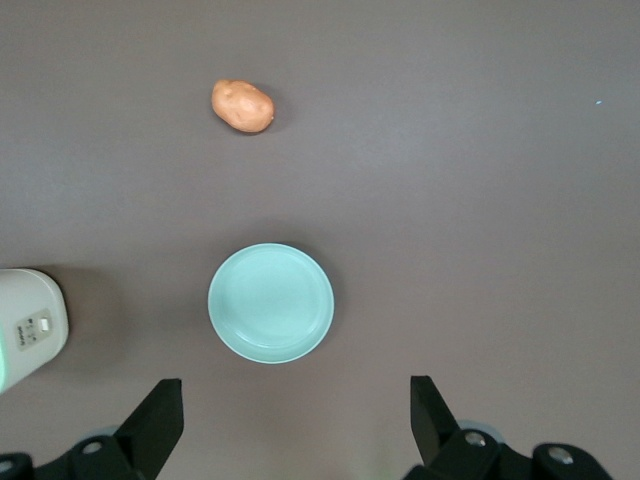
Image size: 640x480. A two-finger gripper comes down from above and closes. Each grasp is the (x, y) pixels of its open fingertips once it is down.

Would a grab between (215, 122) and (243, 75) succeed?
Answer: Yes

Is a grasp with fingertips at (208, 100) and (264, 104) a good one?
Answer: No

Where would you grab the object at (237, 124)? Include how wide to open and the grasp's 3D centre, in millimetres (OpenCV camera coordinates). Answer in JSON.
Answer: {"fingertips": [[230, 133], [256, 82]], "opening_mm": 86, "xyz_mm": [-122, -199, 576]}

